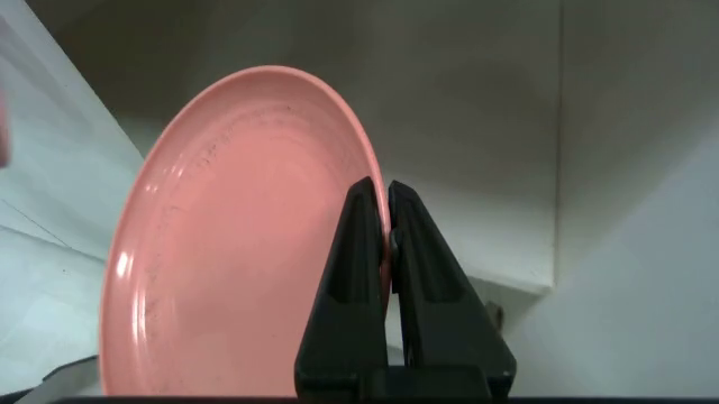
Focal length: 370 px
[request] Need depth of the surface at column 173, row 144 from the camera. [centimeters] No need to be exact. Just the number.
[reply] 18
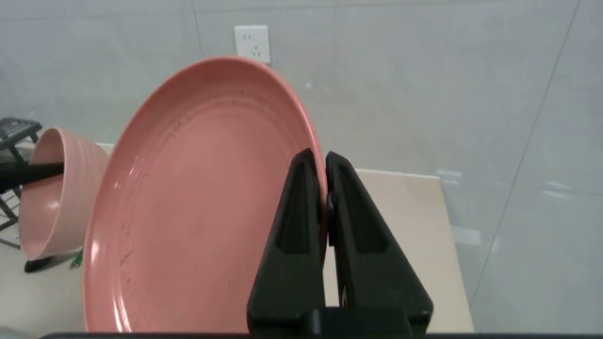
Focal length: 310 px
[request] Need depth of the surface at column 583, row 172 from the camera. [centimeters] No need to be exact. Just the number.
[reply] 67
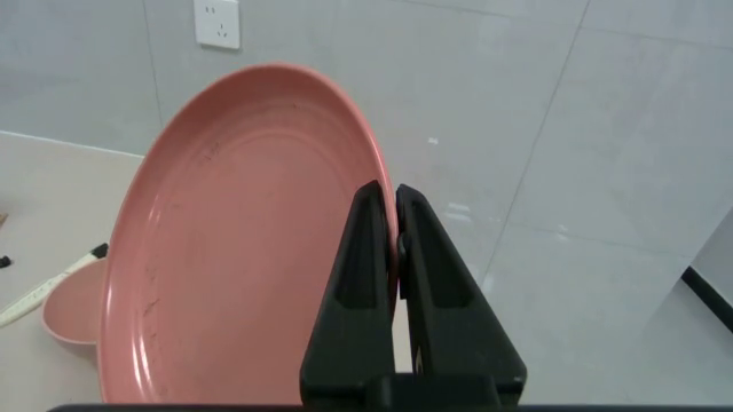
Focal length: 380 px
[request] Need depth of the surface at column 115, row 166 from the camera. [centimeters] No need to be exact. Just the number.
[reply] 75
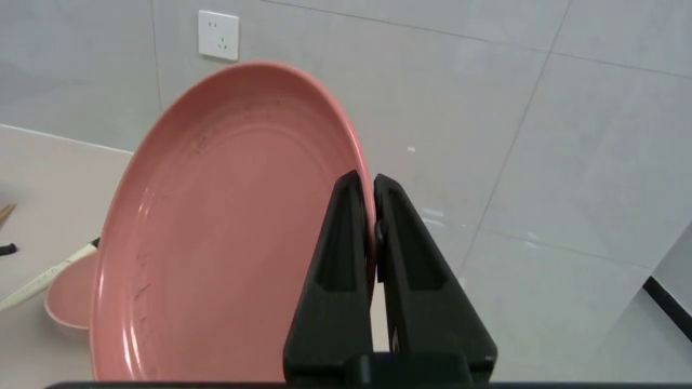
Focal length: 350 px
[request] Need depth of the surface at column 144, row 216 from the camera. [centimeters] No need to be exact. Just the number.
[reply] 18
